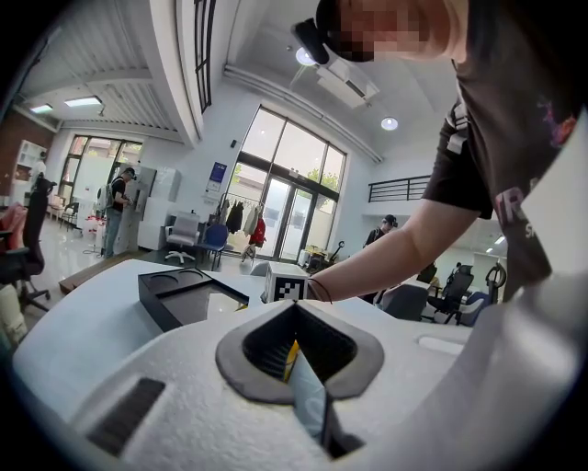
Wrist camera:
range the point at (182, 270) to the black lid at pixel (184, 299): 0.14 metres
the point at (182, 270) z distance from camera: 0.37 metres
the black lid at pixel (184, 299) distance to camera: 0.27 metres
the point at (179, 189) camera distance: 2.46 metres
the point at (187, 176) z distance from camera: 2.50 metres
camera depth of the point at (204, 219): 2.82 metres
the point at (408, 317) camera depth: 0.94 metres
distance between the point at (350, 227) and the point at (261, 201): 3.07 metres
